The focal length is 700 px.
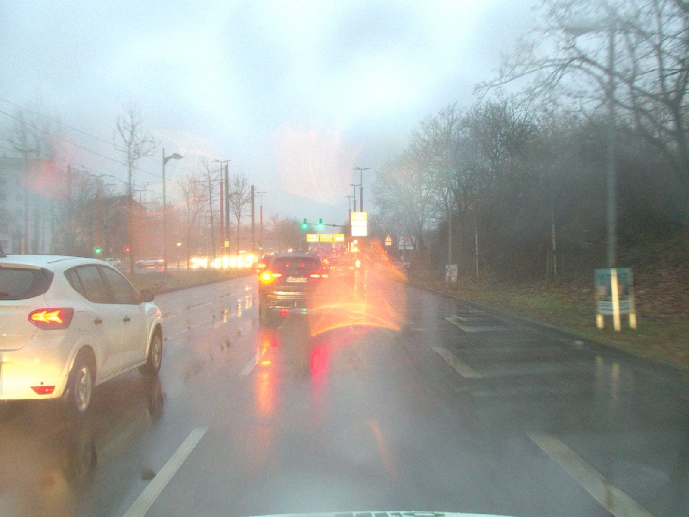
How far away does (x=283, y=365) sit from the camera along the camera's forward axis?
55.0 feet

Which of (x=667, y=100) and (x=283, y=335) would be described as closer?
(x=283, y=335)

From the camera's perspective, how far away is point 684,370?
9245mm

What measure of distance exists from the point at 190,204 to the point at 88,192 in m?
23.4

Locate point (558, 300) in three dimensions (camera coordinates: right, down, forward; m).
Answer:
(6.66, 1.23, 21.52)

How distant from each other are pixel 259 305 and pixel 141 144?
588 inches

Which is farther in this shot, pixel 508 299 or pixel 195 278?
pixel 195 278

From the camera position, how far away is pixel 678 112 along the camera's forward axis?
18107 millimetres

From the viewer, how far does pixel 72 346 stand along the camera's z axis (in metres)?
5.97

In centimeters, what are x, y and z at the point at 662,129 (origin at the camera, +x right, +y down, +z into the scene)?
(841, -327, 1828)

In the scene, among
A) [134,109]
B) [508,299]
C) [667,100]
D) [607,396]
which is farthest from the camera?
[134,109]

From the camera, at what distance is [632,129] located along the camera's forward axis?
57.8 ft

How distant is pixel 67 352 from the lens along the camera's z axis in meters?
5.93

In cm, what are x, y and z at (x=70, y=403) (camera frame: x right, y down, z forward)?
(-227, 114, 580)

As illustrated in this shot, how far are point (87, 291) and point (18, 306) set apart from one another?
1.04 meters

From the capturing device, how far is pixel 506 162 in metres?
41.7

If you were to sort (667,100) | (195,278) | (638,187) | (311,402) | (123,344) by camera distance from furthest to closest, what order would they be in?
(195,278)
(638,187)
(667,100)
(311,402)
(123,344)

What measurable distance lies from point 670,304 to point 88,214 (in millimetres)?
51712

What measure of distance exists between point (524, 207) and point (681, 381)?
33490 millimetres

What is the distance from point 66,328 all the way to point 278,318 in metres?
11.0

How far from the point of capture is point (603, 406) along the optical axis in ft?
45.1

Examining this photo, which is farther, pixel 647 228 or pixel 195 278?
pixel 195 278

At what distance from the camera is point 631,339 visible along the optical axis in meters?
12.3
